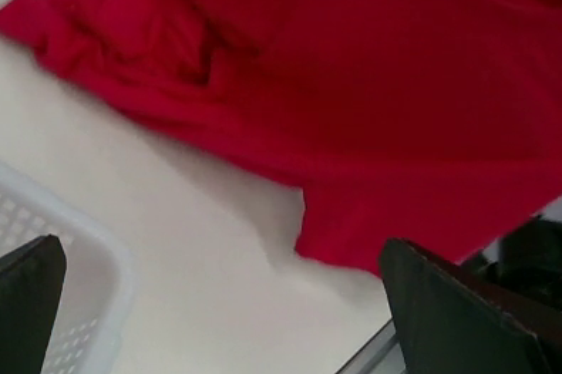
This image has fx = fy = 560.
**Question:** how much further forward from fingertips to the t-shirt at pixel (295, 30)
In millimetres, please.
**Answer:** about 339 millimeters

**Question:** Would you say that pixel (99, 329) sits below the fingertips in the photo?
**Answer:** yes

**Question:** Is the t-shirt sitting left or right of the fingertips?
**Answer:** right

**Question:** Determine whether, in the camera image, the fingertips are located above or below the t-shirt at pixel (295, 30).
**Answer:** below

